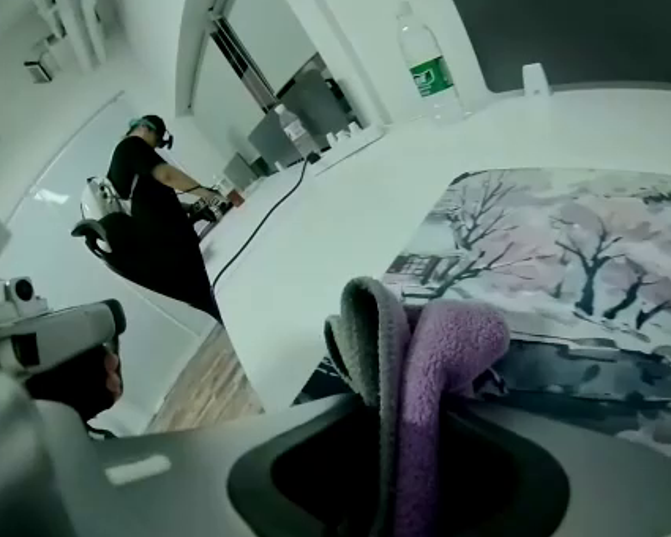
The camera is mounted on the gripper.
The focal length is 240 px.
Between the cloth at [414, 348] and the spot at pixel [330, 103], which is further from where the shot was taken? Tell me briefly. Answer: the spot at pixel [330, 103]
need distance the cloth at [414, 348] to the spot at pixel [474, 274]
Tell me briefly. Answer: I'd say 8.3 cm.
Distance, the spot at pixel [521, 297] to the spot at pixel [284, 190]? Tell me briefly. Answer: About 75.9 cm.
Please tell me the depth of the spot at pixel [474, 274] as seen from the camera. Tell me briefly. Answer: Its depth is about 13.8 cm.
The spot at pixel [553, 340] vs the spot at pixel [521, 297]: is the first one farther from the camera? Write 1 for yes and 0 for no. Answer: 0
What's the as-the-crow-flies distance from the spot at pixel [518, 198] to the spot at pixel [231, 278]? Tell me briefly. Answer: Roughly 48.6 cm in a straight line.
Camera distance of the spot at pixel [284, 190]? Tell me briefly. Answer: It's 76.6 cm away.
